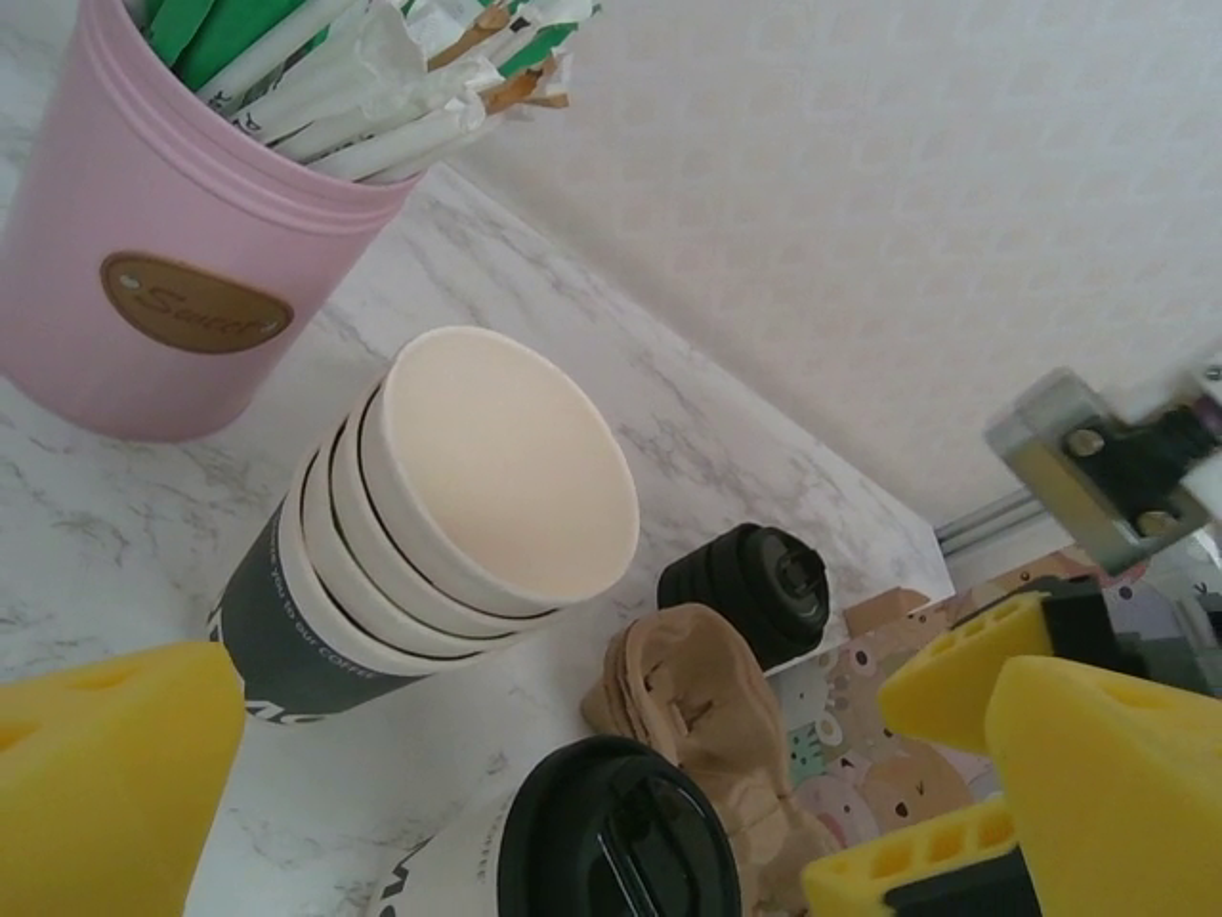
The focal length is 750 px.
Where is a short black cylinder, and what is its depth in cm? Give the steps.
Position in the image: (755, 589)
Endpoints: (694, 552), (823, 631)
Size in the image = √((823 − 694)² + (631 − 552)²) = 151 px
True size ≈ 9.1 cm
Distance from the camera = focal length × true size / size in the image = 750 × 9.1 / 151 = 45.2 cm
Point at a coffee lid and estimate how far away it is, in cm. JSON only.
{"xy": [615, 841], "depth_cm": 20.8}
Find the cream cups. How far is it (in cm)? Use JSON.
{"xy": [487, 469], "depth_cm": 23.8}
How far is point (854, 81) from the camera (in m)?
0.548
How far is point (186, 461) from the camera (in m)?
0.309
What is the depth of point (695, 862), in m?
0.227
